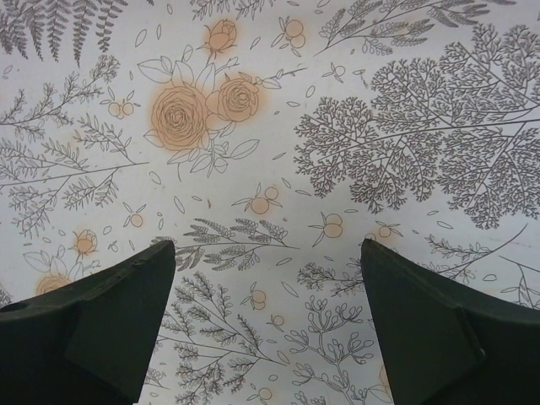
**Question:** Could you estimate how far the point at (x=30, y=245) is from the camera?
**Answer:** 25.2 cm

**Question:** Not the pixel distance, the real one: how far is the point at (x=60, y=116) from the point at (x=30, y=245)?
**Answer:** 10.2 cm

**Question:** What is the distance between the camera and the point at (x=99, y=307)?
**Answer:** 8.4 cm

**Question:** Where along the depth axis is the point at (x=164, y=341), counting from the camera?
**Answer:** 23.7 cm

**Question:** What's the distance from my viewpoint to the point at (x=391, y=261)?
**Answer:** 11.3 cm

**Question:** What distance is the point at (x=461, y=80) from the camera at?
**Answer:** 17.7 cm

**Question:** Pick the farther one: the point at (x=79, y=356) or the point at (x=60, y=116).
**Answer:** the point at (x=60, y=116)

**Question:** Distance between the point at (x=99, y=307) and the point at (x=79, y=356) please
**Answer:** 1.2 cm

